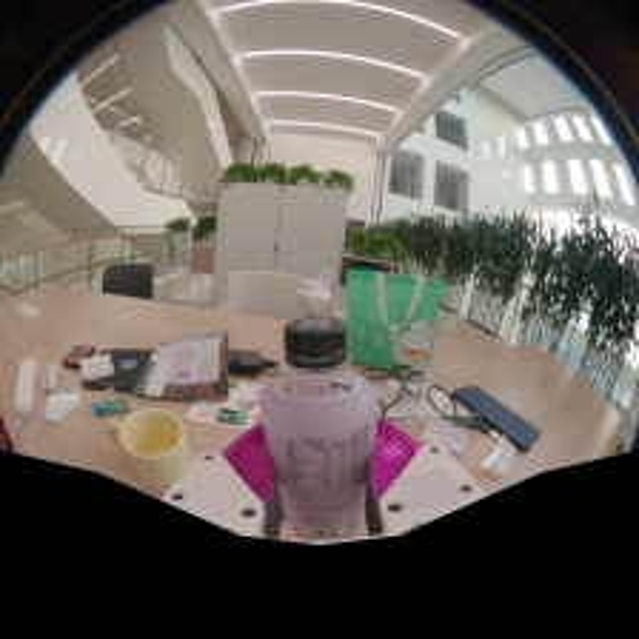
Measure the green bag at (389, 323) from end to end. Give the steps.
Real span ~ 24.4 cm
Endpoints: (384, 365), (395, 275)
Span in the image = sqrt((395 - 384)**2 + (365 - 275)**2) = 91 px
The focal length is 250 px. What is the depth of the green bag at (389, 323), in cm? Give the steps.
Distance = focal length * real span / span in the image = 250 * 24.4 / 91 = 67.0 cm
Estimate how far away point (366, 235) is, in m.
3.178
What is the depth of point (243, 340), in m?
0.739
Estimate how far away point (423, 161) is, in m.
5.596
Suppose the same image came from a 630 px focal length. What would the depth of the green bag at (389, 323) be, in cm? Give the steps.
Distance = focal length * real span / span in the image = 630 * 24.4 / 91 = 168.9 cm
